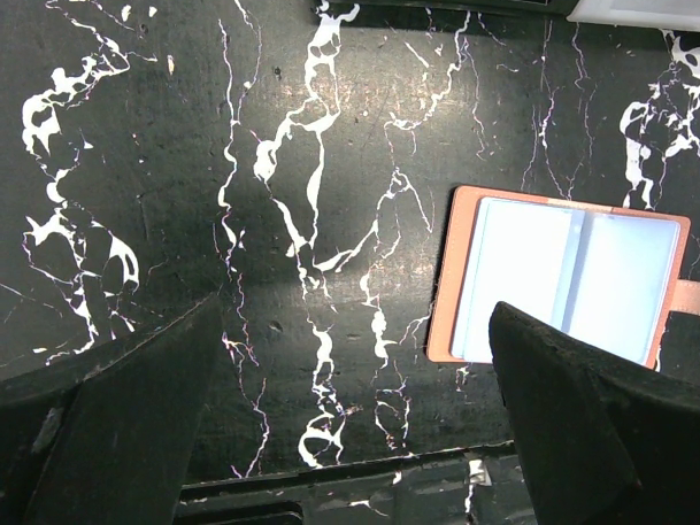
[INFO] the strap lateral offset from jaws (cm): 21.9 to the right
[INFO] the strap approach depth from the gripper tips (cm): 8.3
